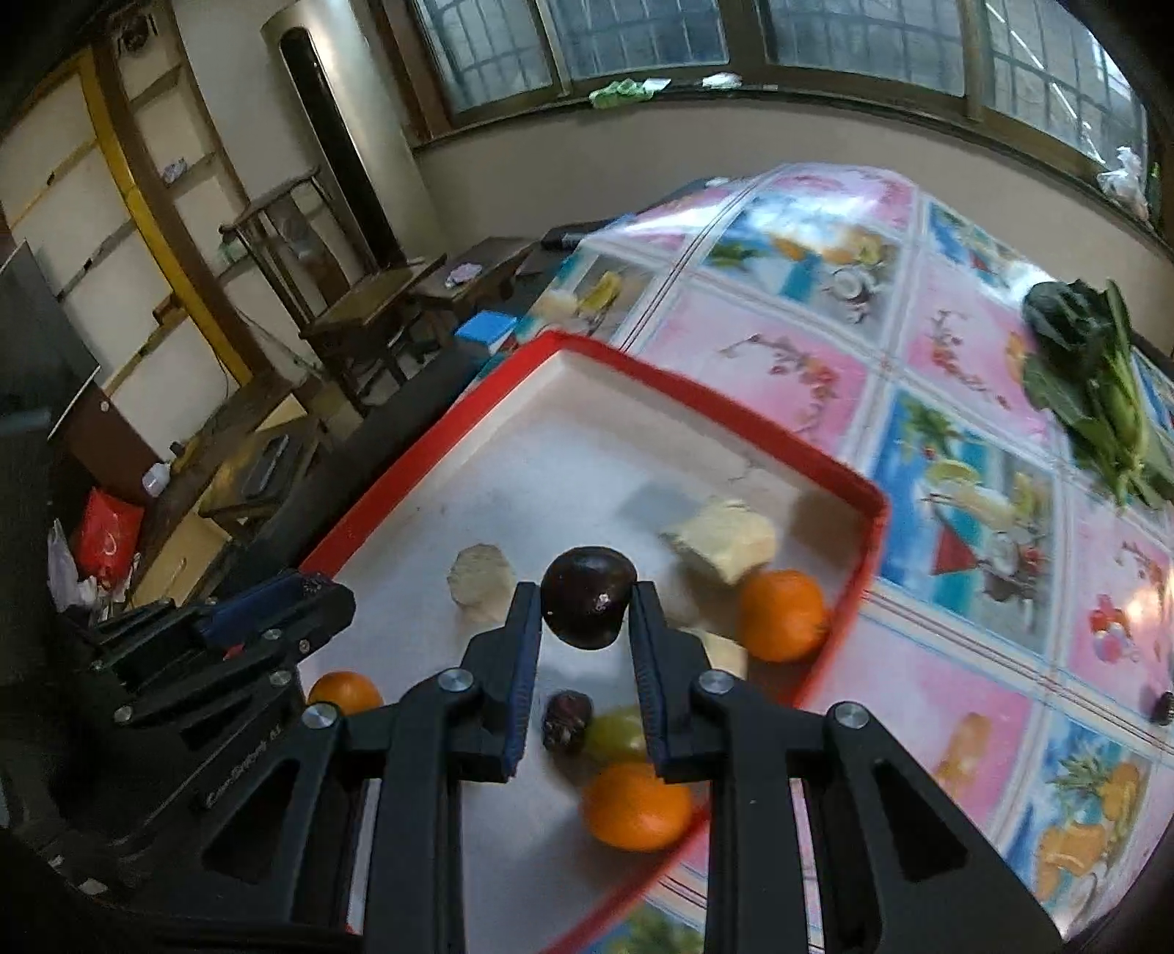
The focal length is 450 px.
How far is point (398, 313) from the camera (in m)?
1.162
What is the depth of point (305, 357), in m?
1.572
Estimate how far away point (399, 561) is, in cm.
20.1
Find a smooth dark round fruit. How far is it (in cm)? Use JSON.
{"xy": [588, 596], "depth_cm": 10.8}
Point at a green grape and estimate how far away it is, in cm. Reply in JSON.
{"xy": [617, 732], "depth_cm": 13.0}
